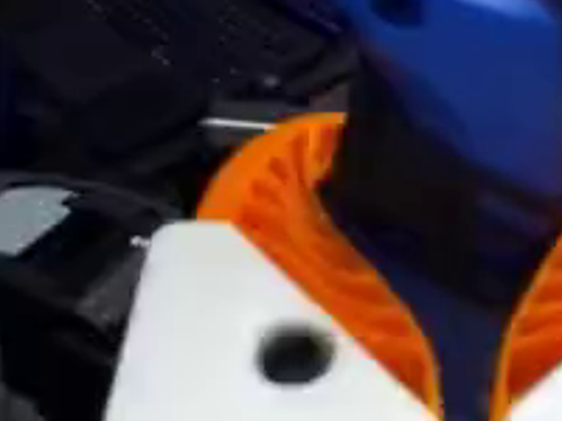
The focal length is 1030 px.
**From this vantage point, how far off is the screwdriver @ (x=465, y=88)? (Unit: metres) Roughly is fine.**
0.13 m.

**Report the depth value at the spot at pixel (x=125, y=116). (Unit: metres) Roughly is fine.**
0.91 m.

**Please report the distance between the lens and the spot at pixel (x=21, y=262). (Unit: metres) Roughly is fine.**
0.42 m.

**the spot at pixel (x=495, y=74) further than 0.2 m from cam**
No.

